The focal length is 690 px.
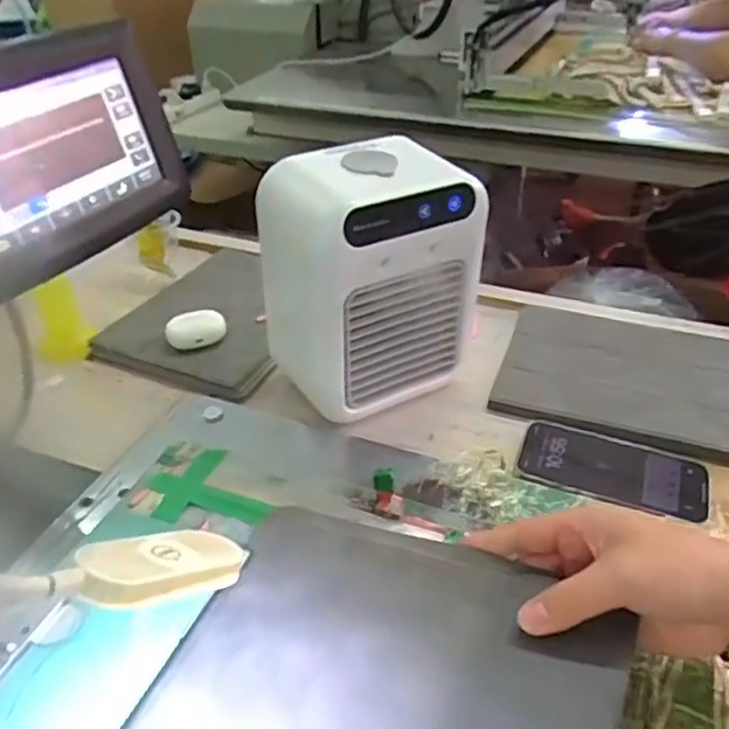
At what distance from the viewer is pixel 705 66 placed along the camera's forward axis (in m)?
1.382

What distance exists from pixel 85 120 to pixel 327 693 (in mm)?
401

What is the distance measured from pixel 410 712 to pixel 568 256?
2102 millimetres

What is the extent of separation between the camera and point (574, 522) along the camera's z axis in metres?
0.414

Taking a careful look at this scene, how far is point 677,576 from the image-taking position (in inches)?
14.71

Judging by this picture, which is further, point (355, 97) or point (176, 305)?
point (355, 97)

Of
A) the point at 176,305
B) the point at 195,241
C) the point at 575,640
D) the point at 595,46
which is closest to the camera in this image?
the point at 575,640

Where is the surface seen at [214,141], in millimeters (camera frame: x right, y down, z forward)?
(-322, -478, 1489)

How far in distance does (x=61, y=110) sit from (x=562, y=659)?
1.507 ft

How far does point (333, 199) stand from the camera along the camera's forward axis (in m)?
0.502

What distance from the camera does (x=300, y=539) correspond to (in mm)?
479

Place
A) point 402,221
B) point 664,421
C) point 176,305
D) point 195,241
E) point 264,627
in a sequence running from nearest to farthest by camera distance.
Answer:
point 264,627, point 402,221, point 664,421, point 176,305, point 195,241

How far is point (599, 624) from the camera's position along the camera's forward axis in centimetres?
37.8

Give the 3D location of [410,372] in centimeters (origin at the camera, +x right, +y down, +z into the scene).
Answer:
(4.0, 0.7, 60.7)

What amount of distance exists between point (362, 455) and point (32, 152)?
1.067 feet

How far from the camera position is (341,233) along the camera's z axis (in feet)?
1.636

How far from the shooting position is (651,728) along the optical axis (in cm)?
39.1

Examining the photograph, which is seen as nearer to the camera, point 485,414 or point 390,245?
point 390,245

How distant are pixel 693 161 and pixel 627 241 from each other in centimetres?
126.9

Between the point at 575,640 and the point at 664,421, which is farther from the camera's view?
the point at 664,421

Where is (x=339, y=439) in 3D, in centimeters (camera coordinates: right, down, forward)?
(-2.2, 6.5, 59.4)

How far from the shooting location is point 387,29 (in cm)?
155.6

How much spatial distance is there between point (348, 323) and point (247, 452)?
14.0 centimetres
